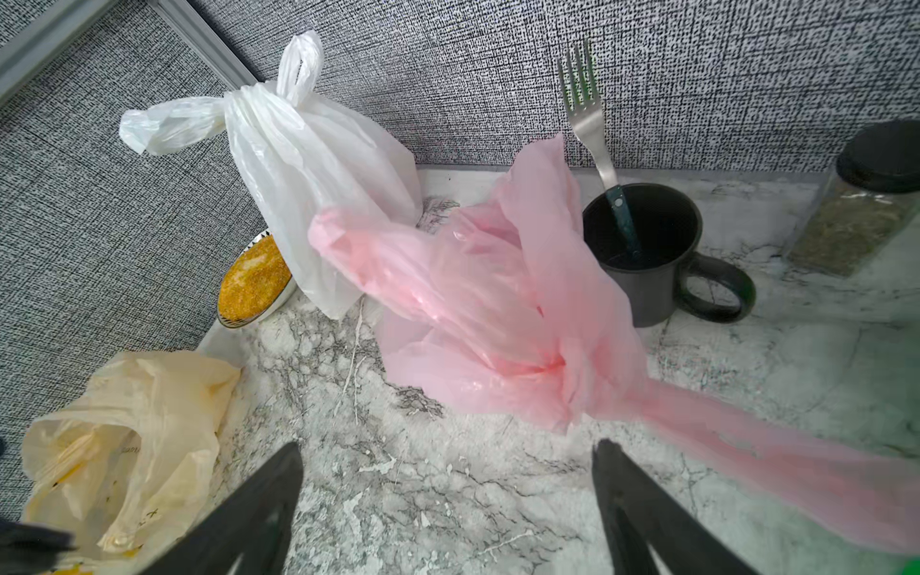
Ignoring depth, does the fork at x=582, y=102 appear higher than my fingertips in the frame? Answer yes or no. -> Yes.
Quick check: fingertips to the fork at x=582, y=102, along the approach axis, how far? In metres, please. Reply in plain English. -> Moving straight along its axis, the tool tip reaches the level of the fork at x=582, y=102 after 0.216 metres.
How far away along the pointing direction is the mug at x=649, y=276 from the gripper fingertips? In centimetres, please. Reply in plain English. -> Along the tool axis, the mug at x=649, y=276 sits beyond the tool tip by 14.7 centimetres.
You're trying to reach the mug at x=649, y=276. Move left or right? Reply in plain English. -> For alignment with the mug at x=649, y=276, the direction of travel is right.
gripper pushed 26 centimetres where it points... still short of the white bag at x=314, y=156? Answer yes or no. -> Yes.
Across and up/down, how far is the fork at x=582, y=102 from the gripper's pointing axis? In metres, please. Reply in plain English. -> To line the gripper up with the fork at x=582, y=102 in its own frame, it should move 0.102 metres right and 0.090 metres up.
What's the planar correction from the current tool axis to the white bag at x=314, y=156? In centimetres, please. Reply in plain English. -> To center the white bag at x=314, y=156 on the tool axis, the gripper moves 16.1 centimetres left and 3.8 centimetres up.
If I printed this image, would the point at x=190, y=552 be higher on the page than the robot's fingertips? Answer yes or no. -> No.
